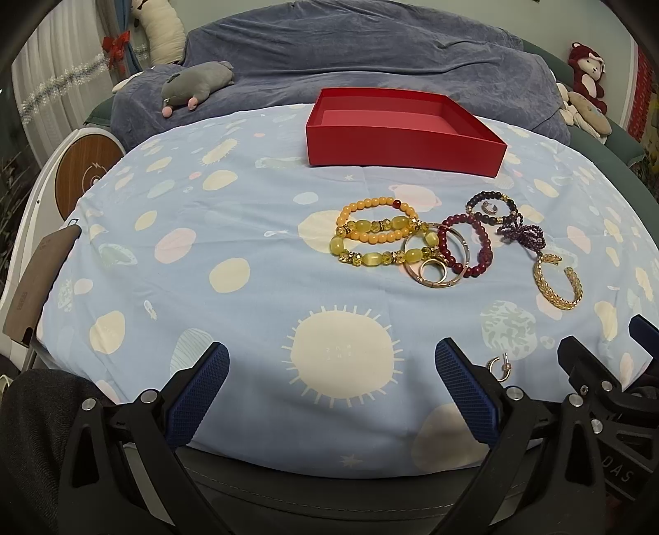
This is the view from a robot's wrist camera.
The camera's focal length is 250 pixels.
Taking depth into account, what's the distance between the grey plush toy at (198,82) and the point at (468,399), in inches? 48.9 inches.
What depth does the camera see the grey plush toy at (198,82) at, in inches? 29.8 inches.
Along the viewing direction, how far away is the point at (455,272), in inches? 6.8 inches.
